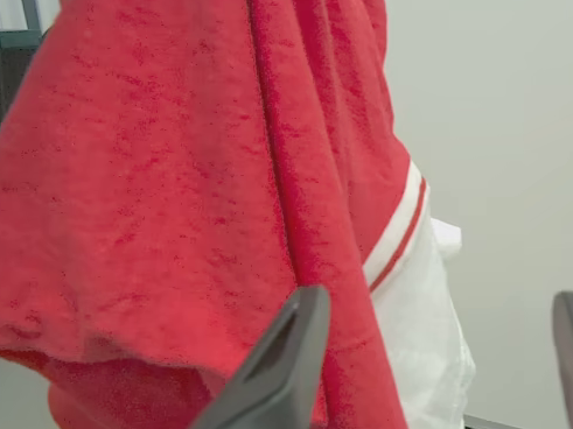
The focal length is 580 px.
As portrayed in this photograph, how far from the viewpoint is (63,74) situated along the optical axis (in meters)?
0.147

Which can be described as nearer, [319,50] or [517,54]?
[319,50]

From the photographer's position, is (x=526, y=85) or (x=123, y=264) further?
(x=526, y=85)

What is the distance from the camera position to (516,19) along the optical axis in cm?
58.1

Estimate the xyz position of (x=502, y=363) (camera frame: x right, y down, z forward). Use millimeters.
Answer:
(276, 194, 694)

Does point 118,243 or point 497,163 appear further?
point 497,163

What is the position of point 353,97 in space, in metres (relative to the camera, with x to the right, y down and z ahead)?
(0.020, -0.035, 0.175)

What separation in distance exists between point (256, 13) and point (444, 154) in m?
0.557

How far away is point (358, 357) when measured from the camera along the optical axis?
0.138m

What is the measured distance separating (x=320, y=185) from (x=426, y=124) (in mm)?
560

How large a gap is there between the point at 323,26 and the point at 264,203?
0.162 ft

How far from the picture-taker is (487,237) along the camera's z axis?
26.02 inches

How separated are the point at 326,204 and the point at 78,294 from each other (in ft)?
0.189

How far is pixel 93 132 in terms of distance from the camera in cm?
14.5

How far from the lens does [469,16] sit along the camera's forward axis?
609mm

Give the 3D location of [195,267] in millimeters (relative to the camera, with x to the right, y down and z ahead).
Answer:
(-21, 13, 144)

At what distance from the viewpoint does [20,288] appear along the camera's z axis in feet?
0.478

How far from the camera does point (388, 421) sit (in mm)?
139

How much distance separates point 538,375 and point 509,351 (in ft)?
0.164

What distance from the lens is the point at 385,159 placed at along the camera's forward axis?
0.615ft

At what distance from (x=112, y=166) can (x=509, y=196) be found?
1.863 ft
